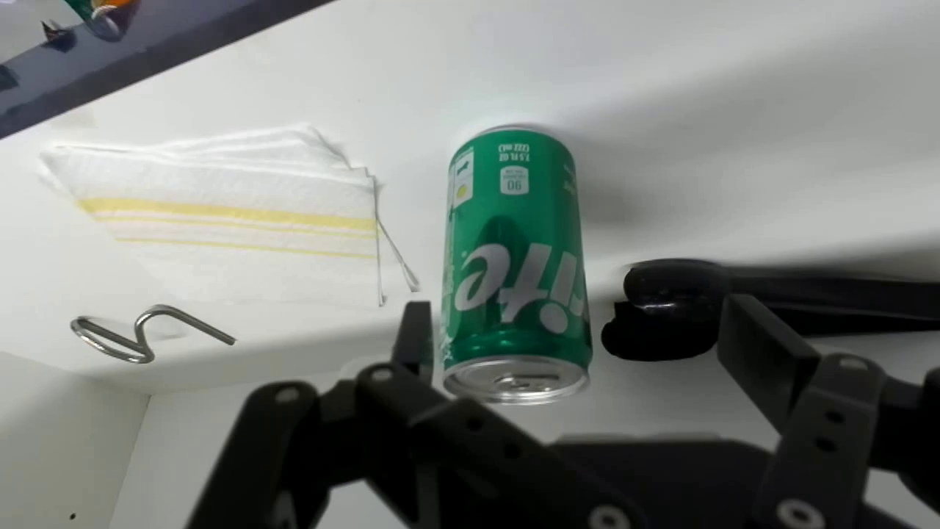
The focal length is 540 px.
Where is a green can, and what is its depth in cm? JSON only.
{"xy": [514, 322], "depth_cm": 18.3}
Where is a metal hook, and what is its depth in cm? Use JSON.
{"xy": [86, 328], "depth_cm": 40.8}
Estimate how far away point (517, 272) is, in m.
0.19
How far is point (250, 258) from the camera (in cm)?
32.2
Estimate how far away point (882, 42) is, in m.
0.19
